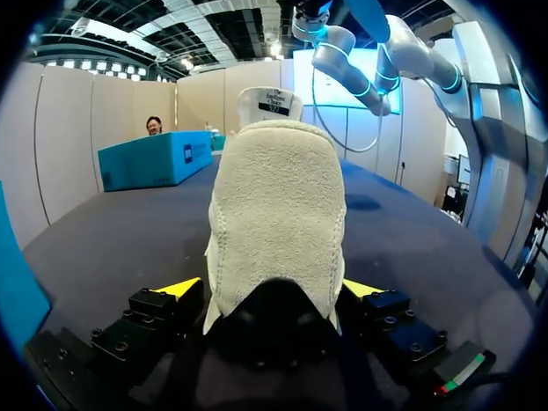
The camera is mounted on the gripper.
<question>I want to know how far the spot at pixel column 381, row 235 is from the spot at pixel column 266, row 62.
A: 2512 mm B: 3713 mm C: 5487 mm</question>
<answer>A</answer>
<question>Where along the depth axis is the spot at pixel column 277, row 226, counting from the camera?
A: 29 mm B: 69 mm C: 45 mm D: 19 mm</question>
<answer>B</answer>
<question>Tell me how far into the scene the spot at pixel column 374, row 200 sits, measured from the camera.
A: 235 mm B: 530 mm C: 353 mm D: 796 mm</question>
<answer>C</answer>
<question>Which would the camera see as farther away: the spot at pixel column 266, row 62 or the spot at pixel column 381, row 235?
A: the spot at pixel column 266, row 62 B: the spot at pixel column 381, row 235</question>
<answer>A</answer>
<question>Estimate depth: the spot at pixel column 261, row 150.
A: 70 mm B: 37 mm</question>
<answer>A</answer>
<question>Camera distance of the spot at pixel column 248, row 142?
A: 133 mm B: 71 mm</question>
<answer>B</answer>
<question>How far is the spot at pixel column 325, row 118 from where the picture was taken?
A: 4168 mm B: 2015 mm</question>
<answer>B</answer>
